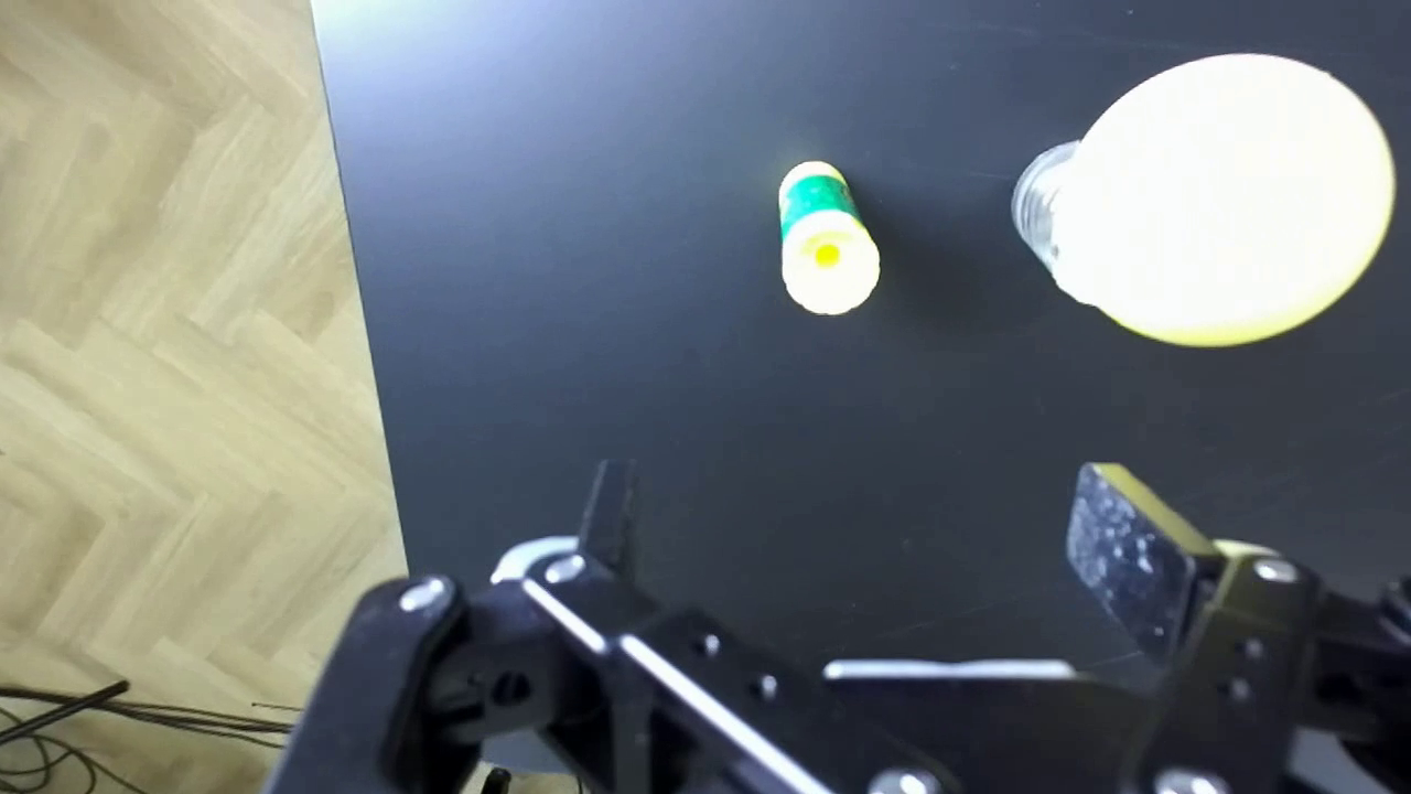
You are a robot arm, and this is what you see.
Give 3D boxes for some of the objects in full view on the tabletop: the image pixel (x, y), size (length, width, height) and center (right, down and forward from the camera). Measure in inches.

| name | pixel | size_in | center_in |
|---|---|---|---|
| green thread spool | [830, 260] | [1.3, 1.2, 4.6] | [1.7, -2.7, 12.4] |

